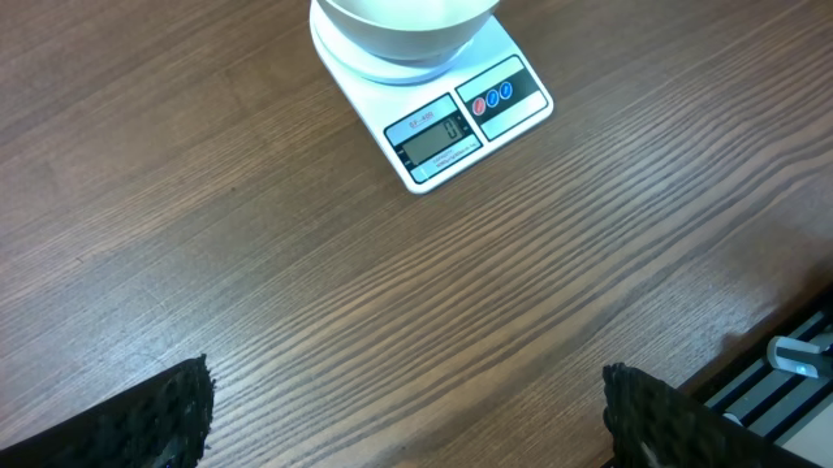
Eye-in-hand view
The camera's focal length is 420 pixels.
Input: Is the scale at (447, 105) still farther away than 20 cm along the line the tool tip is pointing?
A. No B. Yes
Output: B.
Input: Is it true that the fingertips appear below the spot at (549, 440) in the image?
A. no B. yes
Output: A.
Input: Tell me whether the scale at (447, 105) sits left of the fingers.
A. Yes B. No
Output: B.
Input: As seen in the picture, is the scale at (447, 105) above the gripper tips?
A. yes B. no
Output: A.
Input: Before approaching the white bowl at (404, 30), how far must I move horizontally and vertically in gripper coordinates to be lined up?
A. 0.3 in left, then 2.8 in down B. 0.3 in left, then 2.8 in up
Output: B.
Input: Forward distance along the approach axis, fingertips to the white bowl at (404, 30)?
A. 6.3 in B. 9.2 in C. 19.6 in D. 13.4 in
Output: B.
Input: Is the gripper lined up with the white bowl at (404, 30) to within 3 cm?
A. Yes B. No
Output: B.
